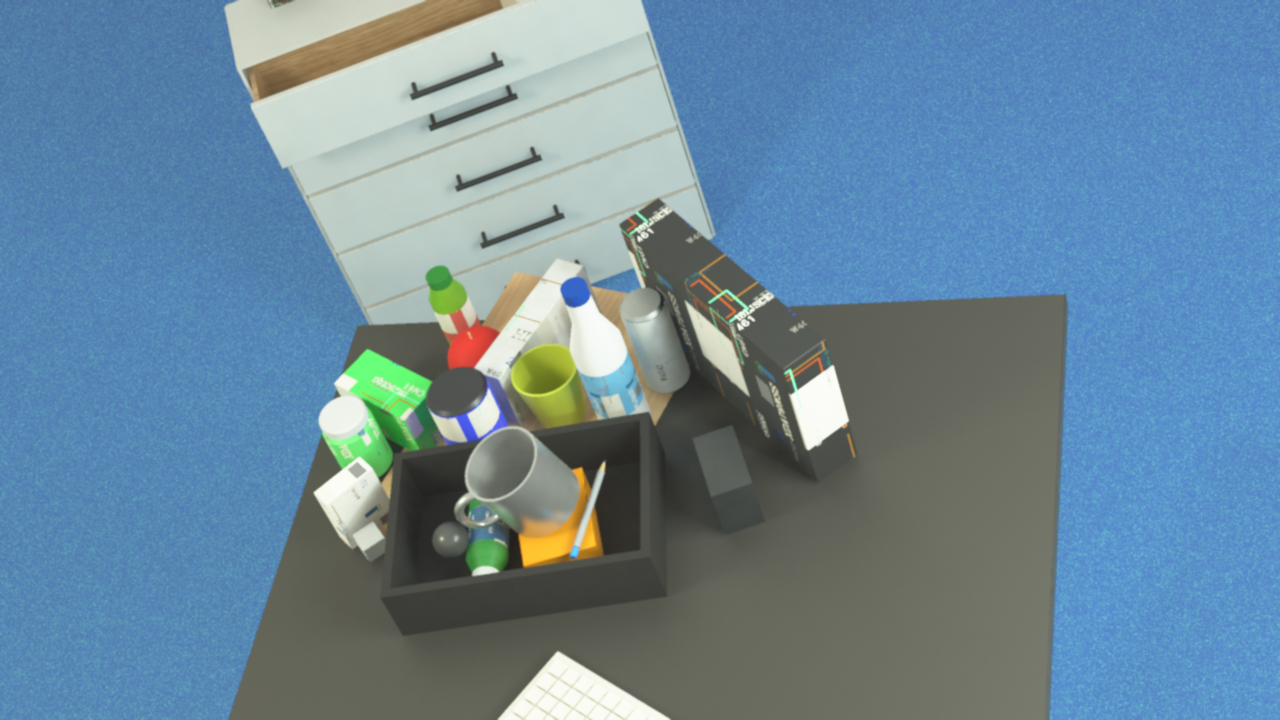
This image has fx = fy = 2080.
Q: The pen at (587, 512) — depth? A rough figure will do.
A: 2.3 metres
Q: Would the can at (464, 405) be farther from the viewpoint than the spot at (1256, 554)? True or false?
A: false
Q: how far is it the pen at (587, 512) to the bottle at (450, 302)
A rough figure will do.
A: 0.4 metres
Q: Estimate the camera's range to the bottle at (450, 302). A rough figure will do.
A: 2.5 metres
Q: The spot at (1051, 707) and the can at (464, 405): distance? A rough figure will do.
A: 1.1 metres
